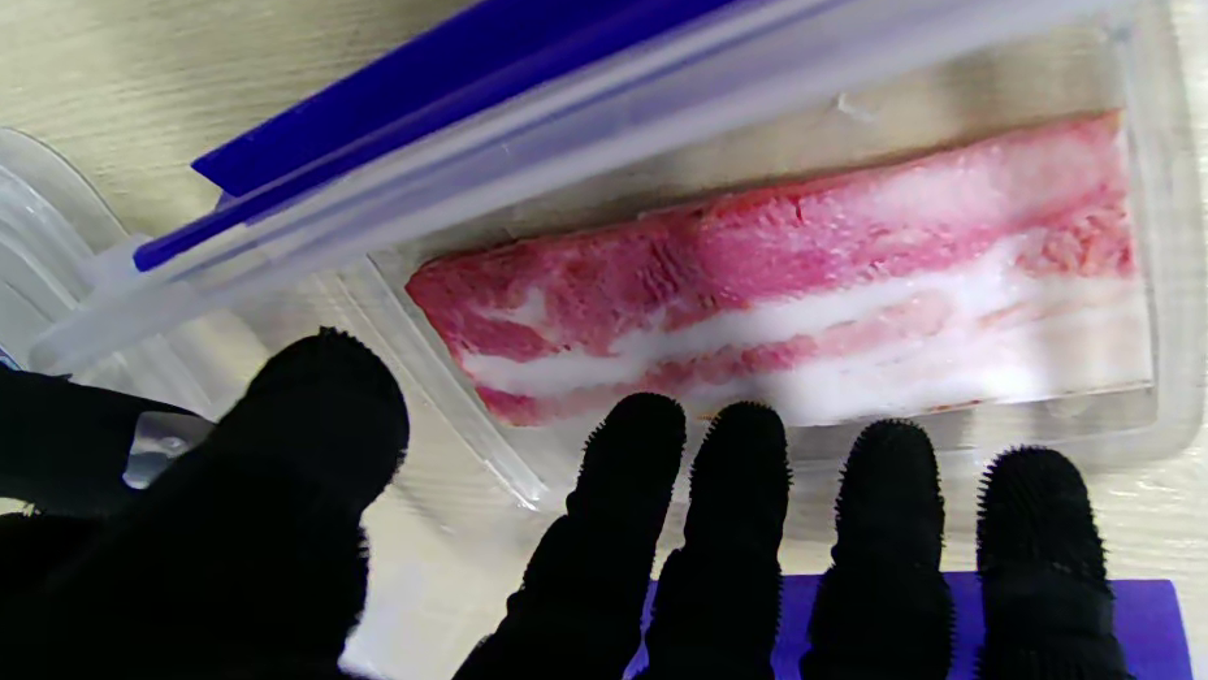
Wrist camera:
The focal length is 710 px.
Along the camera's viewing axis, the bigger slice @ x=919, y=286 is 131mm out.
